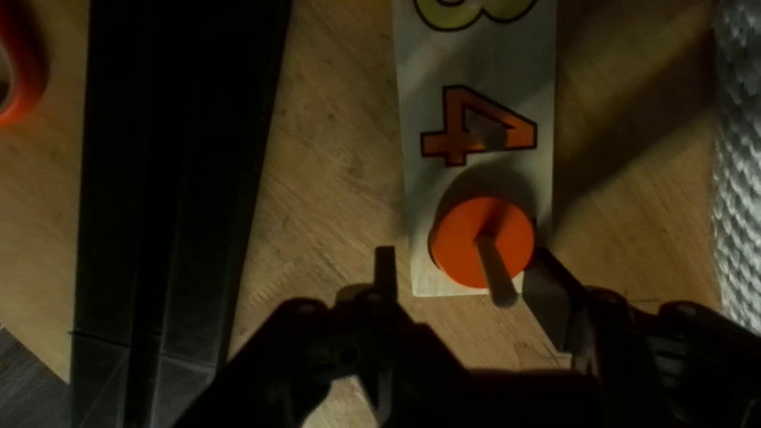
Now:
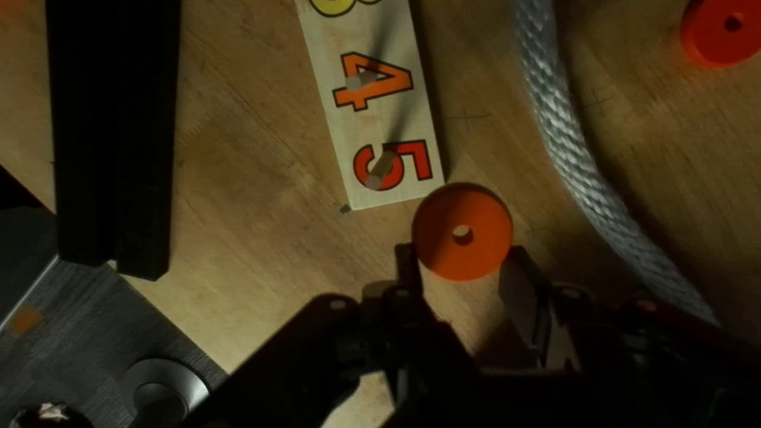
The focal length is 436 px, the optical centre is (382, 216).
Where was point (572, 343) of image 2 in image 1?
on the gripper
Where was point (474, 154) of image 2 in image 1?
hidden
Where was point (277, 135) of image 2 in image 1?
hidden
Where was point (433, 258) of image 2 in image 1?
moved
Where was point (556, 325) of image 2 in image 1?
on the gripper
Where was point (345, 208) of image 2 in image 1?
hidden
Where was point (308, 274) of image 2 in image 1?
out of view
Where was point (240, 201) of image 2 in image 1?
hidden
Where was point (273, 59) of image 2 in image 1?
[382, 218]
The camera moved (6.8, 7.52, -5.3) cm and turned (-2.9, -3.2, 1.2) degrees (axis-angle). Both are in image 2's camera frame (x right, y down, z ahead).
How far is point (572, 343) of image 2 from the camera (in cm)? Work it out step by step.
Same point in image 1: it moves with the camera, so can't triangulate
Depth ~ 9.7 cm
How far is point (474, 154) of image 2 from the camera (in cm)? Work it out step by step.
Same point in image 1: hidden, so can't triangulate
Depth ~ 23.6 cm
